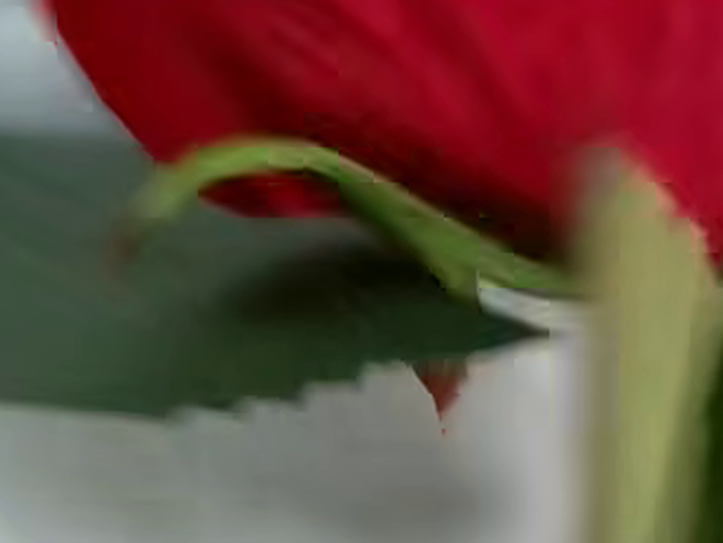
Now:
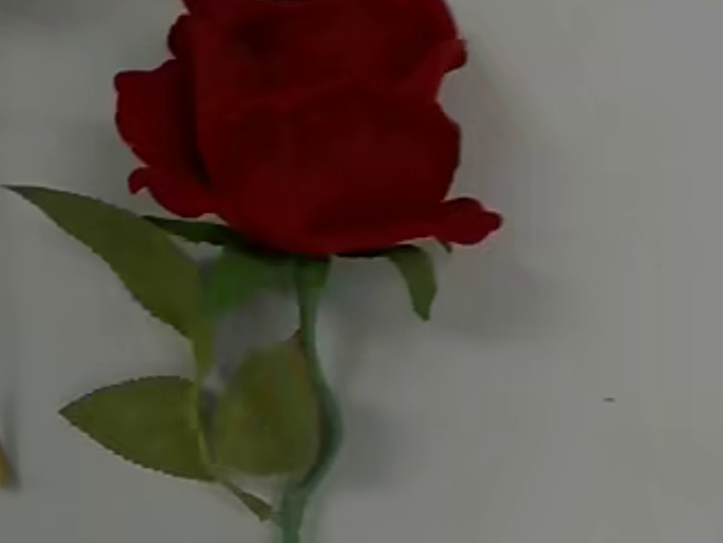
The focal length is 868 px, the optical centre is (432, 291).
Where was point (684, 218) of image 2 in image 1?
out of view
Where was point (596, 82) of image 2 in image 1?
out of view
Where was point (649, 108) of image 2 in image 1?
out of view
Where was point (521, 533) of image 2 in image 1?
out of view
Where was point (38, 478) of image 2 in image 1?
out of view
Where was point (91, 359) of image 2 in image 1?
out of view
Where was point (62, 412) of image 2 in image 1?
out of view
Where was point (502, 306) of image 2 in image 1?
out of view
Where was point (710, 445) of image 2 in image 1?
out of view
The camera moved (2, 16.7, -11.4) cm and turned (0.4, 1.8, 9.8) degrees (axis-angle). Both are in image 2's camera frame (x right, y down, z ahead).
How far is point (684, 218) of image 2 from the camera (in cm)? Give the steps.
In image 1: out of view, so can't triangulate
Depth ≈ 23.0 cm
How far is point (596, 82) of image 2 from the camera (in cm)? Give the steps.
In image 1: out of view, so can't triangulate
Depth ≈ 22.8 cm
